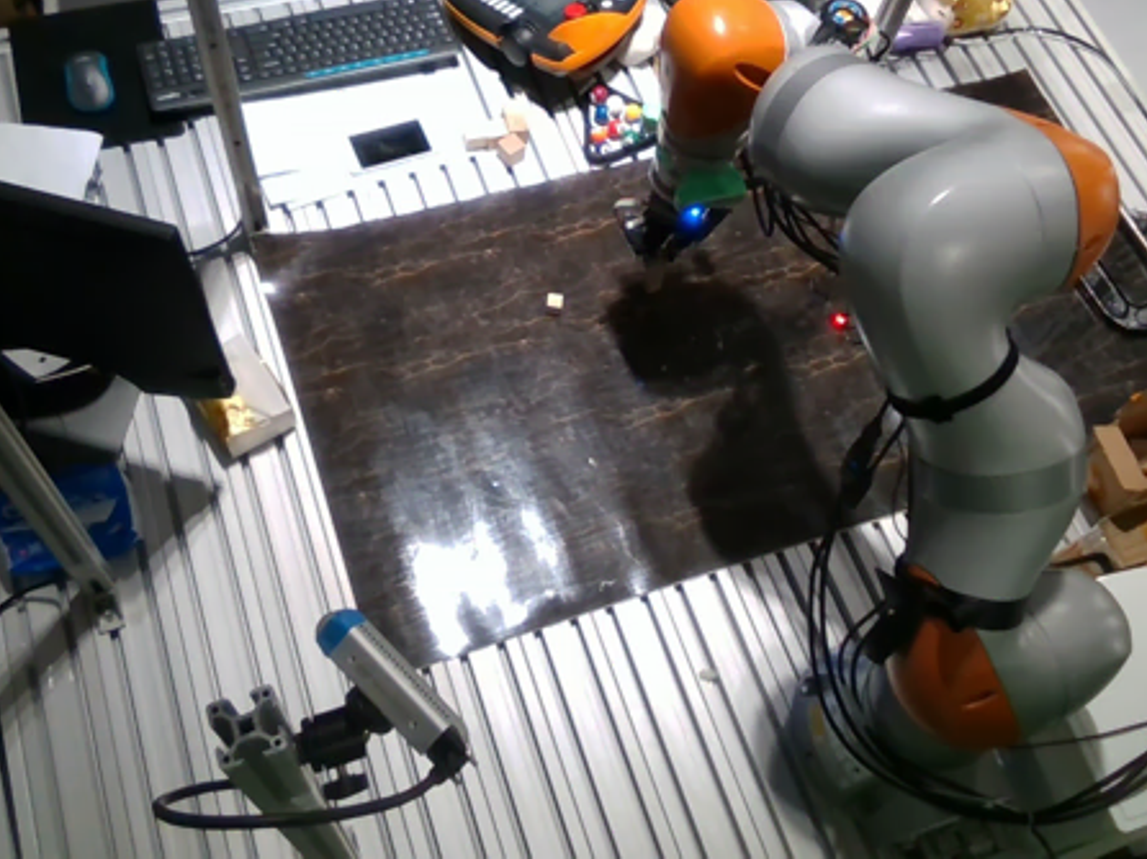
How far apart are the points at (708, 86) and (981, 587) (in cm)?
53.2
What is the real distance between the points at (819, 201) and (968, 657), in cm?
39.8
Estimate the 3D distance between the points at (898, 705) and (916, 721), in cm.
1.9
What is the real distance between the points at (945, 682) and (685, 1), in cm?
67.2
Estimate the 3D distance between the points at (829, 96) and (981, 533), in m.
0.38
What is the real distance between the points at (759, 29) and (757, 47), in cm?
1.9
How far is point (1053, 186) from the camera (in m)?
0.83
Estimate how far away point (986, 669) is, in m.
0.94
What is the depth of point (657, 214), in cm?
140.0
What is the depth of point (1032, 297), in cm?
86.6
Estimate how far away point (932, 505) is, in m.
0.95
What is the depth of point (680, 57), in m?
1.14
